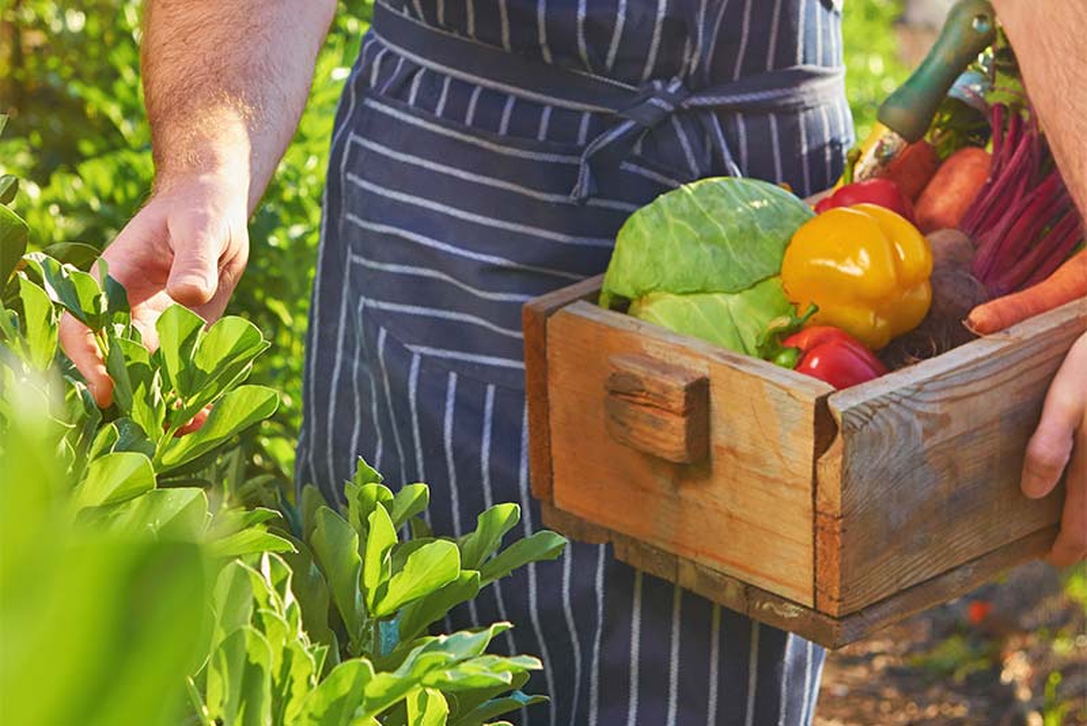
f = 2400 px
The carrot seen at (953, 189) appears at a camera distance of 1.74m.
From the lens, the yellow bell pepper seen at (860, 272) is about 1.55m away.
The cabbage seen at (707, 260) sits 1.60m from the camera.
